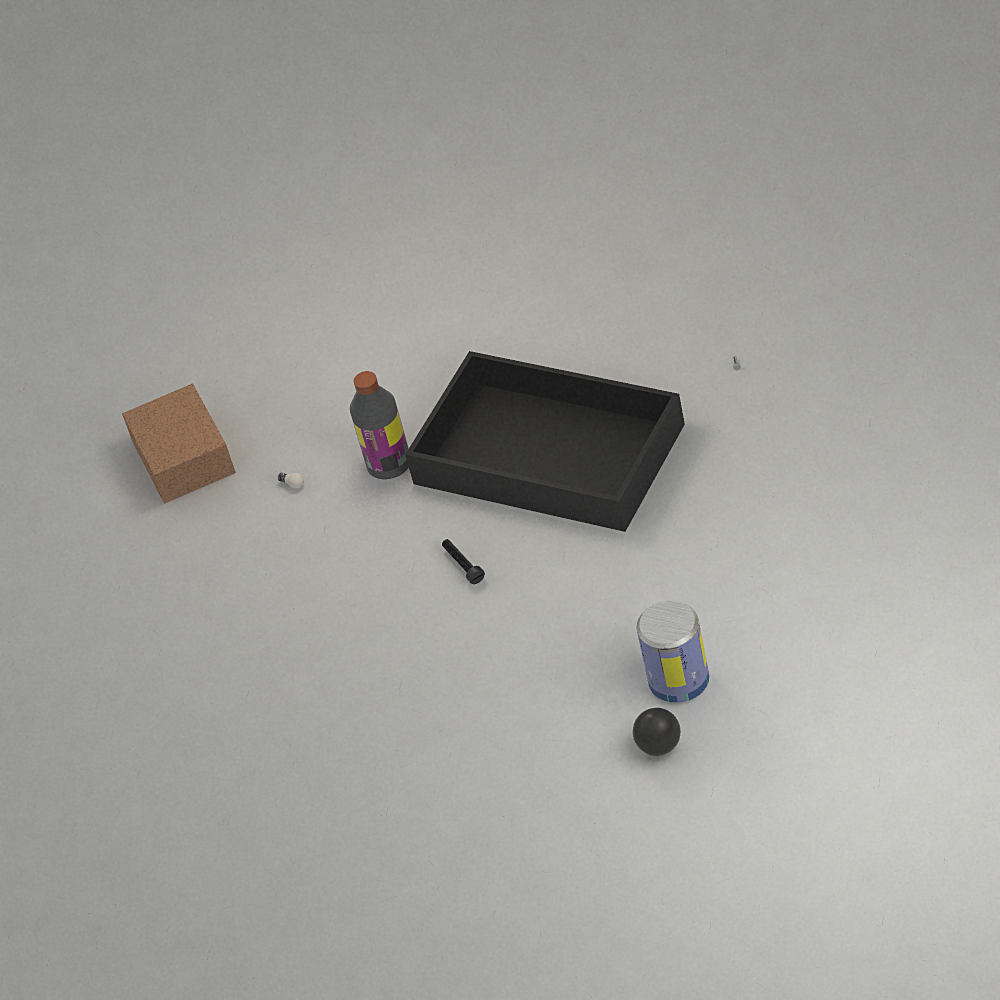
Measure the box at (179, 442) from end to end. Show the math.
Actual size ≈ 10.6 cm
Edge pixels: (141, 459), (215, 427)
Size in the image = √((215 − 141)² + (459 − 427)²) = 81 px
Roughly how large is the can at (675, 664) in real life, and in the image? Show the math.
Actual size ≈ 12.5 cm
Edge pixels: (663, 601), (683, 701)
Size in the image = √((683 − 663)² + (701 − 601)²) = 102 px
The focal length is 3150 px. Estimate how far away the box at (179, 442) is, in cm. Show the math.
Distance = focal length × actual size / size in the image = 3150 × 10.6 / 81 = 412.2 cm
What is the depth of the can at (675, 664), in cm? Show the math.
Distance = focal length × actual size / size in the image = 3150 × 12.5 / 102 = 386.0 cm
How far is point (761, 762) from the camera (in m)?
3.691
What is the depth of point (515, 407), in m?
4.162
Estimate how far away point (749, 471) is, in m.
4.013
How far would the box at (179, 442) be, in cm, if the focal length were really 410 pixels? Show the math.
Distance = focal length × actual size / size in the image = 410 × 10.6 / 81 = 53.7 cm
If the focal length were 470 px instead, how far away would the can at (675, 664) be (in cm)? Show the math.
Distance = focal length × actual size / size in the image = 470 × 12.5 / 102 = 57.6 cm
